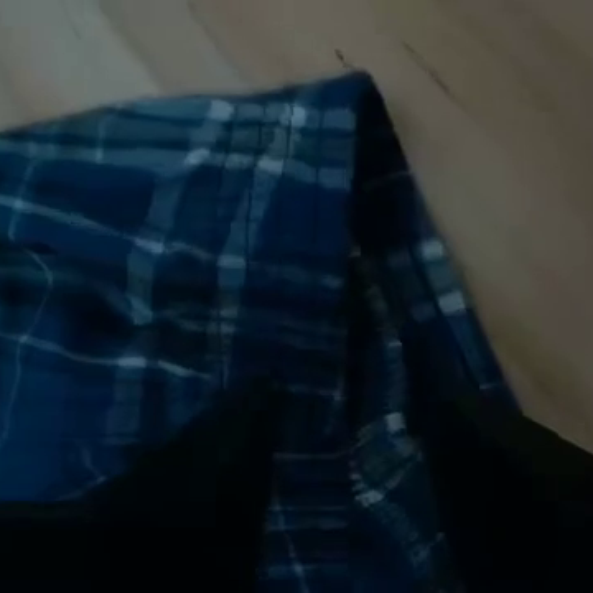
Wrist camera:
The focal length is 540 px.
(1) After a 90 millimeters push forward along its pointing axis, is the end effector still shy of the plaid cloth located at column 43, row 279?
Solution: nope
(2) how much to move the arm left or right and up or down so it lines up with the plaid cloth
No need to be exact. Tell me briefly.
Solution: 80 millimeters to the left and 10 millimeters up, roughly.
